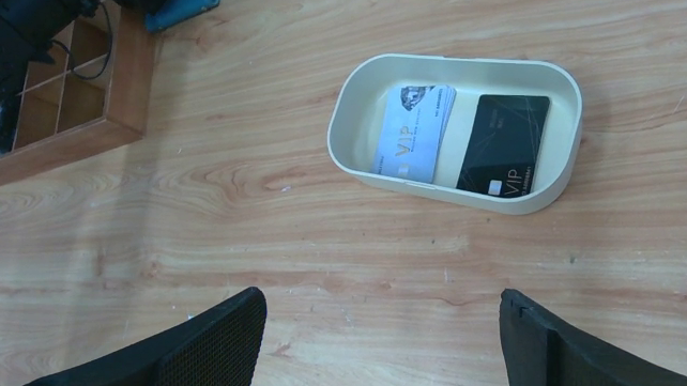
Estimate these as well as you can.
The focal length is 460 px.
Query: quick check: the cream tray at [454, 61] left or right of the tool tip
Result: right
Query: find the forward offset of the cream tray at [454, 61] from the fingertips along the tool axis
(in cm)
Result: 24.3
